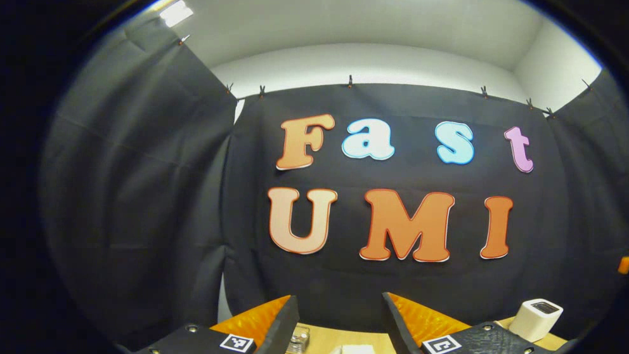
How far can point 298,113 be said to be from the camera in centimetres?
108.8

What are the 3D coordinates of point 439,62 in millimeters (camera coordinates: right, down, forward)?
(884, -1031, 1080)

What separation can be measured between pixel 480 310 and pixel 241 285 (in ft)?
3.783

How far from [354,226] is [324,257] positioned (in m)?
0.190

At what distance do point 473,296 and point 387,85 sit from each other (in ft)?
4.141

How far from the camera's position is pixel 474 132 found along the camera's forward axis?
0.721 m

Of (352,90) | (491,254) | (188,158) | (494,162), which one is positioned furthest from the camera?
(352,90)

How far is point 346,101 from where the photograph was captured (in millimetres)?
1022

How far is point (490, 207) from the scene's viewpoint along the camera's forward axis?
0.586 meters

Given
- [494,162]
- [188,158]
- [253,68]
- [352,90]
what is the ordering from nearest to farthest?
1. [494,162]
2. [188,158]
3. [352,90]
4. [253,68]

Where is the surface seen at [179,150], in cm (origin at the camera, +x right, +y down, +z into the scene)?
(-67.5, -16.5, 83.6)

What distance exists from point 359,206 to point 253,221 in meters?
0.552

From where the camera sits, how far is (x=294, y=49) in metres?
1.479

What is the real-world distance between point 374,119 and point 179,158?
969mm

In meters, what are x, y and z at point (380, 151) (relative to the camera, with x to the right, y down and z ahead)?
(0.280, -0.128, 0.838)

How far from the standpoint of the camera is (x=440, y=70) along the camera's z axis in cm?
104.6

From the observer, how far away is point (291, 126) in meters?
1.059

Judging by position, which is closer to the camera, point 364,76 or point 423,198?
point 423,198

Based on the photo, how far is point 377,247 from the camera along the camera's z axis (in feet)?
2.278

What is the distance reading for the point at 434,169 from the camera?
2.401ft

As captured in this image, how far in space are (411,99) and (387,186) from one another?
56.2cm

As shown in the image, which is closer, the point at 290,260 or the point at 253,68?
the point at 290,260

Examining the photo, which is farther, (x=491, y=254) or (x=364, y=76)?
(x=364, y=76)
